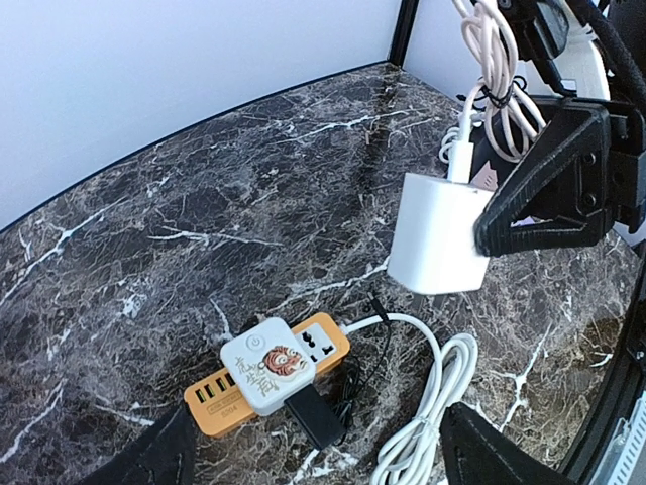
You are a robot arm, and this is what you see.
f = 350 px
<question>How far away along the pointing direction is the white plug @ (x=265, y=359) from the gripper fingertips? A rough figure will do.</question>
<answer>0.12 m</answer>
<question>How far does the TCP still need to travel forward to reach the level of the orange socket strip? A rough figure will do.</question>
<answer>0.13 m</answer>
<question>Should you shift left or right to be lined up with the white plug @ (x=265, y=359)?</question>
<answer>Left</answer>
